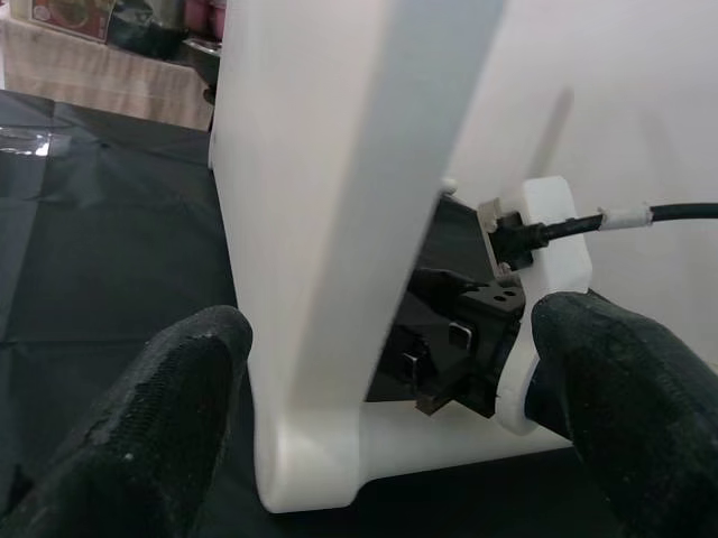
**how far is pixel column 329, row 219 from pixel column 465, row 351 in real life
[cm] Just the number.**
10.7

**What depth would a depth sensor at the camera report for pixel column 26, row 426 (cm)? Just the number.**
23.1

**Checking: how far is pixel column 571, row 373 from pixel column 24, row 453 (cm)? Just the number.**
25.3

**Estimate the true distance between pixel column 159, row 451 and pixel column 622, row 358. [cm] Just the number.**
7.2

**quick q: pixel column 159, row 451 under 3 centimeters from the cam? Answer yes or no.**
no

